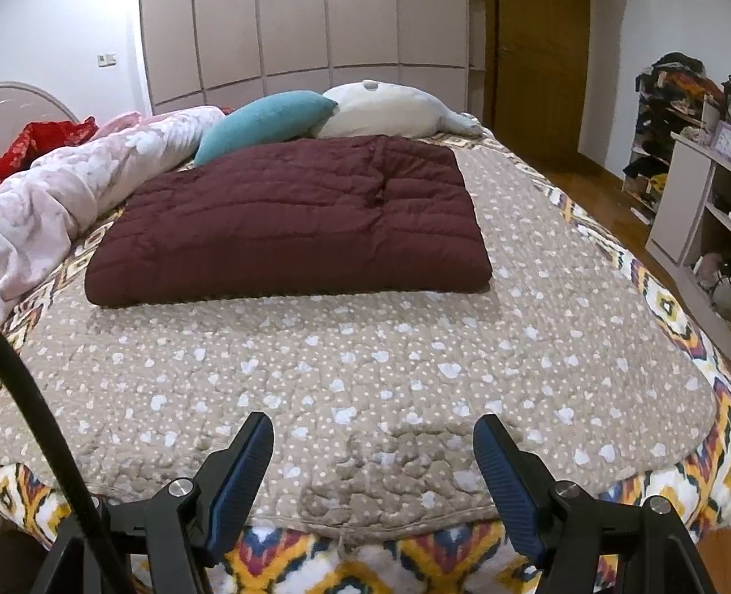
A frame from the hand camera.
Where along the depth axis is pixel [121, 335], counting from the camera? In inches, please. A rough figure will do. Estimated at 13 inches.
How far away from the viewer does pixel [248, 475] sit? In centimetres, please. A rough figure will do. About 8 centimetres from the camera.
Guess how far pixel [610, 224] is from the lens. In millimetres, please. The camera is 1701 millimetres from pixel [610, 224].
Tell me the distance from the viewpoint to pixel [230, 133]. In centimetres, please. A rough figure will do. It's about 84 centimetres away.
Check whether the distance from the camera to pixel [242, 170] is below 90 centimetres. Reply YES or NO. YES
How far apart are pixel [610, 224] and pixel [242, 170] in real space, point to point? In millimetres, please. Estimated: 2106 millimetres.
